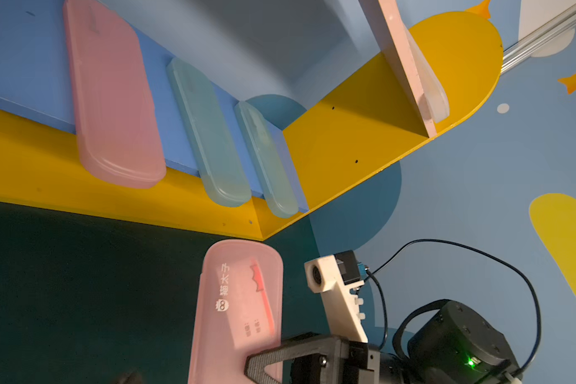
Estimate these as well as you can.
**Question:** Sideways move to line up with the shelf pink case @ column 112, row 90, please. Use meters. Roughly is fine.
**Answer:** For the shelf pink case @ column 112, row 90: 0.17 m to the left.

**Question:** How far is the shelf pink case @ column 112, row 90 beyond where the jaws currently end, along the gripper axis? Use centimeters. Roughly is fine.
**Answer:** Estimated 23 cm.

